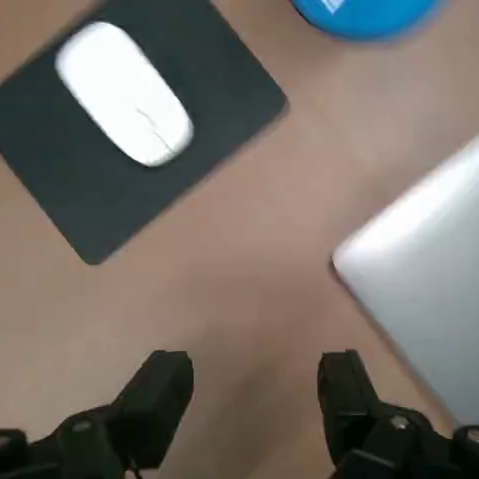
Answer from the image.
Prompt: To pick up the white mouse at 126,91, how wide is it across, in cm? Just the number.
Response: 6.1

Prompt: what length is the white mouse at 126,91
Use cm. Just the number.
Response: 11.3

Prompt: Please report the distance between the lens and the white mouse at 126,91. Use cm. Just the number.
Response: 28.3

